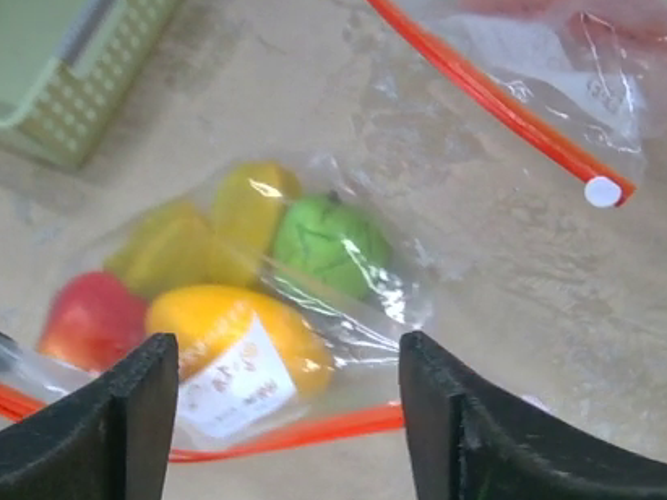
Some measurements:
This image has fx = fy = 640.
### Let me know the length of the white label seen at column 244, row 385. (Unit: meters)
0.055

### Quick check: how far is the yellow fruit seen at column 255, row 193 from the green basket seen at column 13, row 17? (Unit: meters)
0.419

